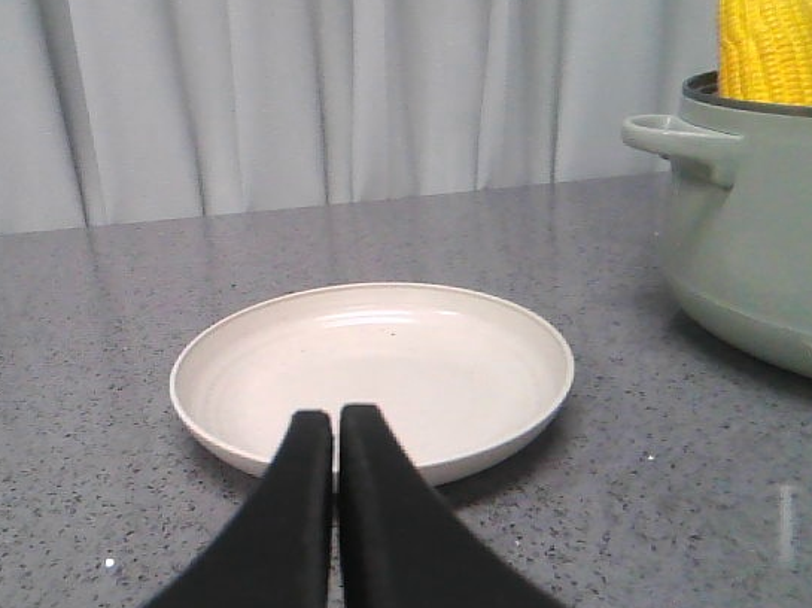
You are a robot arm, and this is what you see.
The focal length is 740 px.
planar fingertip move to the corn located at 771,35 (centimeters; positive means left and up):
[-22.7, 4.6]
tool tip to the small plate (centimeters):
27.9
gripper approach distance the corn located at 771,35 (centimeters):
29.1
